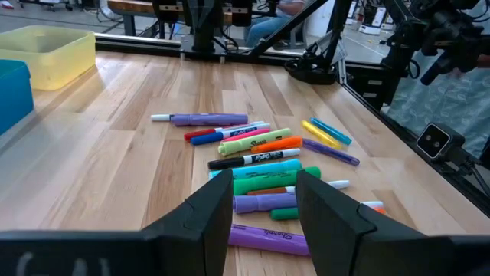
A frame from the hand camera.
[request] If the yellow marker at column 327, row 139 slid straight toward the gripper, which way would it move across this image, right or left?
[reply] Left.
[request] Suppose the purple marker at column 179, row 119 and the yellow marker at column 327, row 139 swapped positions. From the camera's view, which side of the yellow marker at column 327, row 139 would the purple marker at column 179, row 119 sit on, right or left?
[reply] Right.
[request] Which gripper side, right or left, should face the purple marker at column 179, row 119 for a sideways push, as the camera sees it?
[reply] Left.
